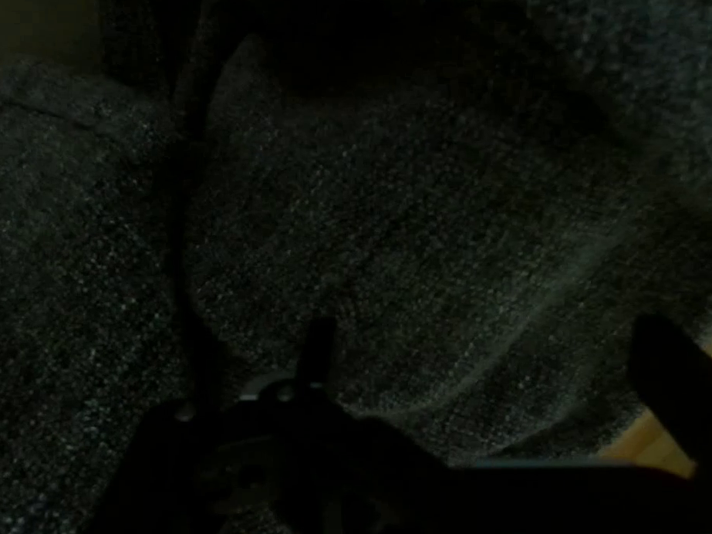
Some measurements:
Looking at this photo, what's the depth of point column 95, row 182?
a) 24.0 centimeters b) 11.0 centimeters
a
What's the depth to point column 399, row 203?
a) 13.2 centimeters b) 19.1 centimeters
b
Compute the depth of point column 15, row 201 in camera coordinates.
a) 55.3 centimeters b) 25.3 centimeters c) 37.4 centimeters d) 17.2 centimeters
b
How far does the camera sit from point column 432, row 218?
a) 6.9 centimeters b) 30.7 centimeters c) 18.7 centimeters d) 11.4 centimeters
c
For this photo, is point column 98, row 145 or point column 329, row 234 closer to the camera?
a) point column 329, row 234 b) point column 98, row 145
a
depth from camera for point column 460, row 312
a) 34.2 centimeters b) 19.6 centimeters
b
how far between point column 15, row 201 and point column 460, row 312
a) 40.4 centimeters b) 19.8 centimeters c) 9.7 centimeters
b
